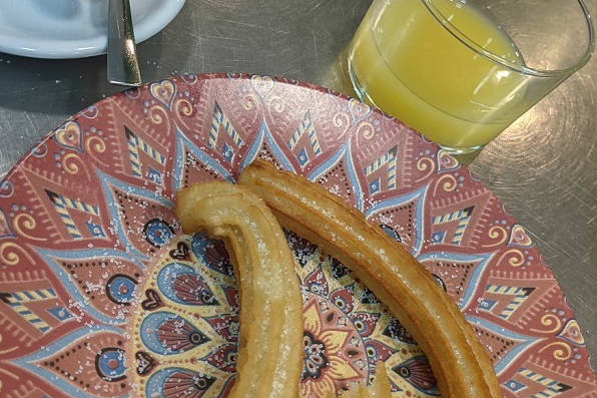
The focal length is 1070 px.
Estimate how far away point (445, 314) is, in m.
0.408
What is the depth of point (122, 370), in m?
0.381
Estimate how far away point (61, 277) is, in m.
0.383
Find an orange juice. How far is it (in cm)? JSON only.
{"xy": [439, 68], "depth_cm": 47.2}
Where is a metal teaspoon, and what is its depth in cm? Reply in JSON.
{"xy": [121, 26], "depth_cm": 44.0}
